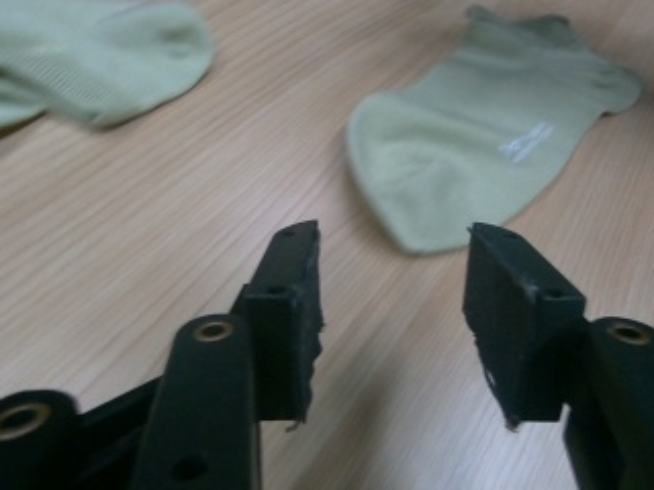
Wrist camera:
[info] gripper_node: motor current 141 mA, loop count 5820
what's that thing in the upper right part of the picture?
it's a pale green sock with some small whitish print on it.
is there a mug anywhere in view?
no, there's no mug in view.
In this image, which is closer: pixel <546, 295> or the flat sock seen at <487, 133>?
Pixel <546, 295> is closer.
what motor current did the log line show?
the log line showed a motor current of 141 mA.
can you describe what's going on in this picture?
two pale green socks are lying on a light wood-grain surface, one at the upper left and partly cut off, the other at the upper right. the black jaws of a gripper are open in the foreground, with nothing held between them.
